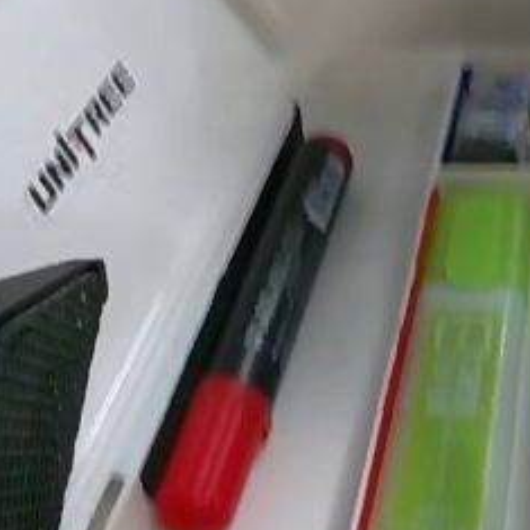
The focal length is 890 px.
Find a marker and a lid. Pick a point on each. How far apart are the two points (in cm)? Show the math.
Marker: pixel (228, 411), depth ~ 19.9 cm
Lid: pixel (80, 100), depth ~ 22.4 cm
Offset across the image ~ 8.4 cm
Depth offset = 22.4 - 19.9 = 2.5 cm
Total distance = sqrt(offset across the image**2 + depth offset**2) = sqrt(8.4**2 + 2.5**2) = 8.8 cm
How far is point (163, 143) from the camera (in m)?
0.244
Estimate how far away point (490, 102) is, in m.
0.285
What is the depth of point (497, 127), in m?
0.274
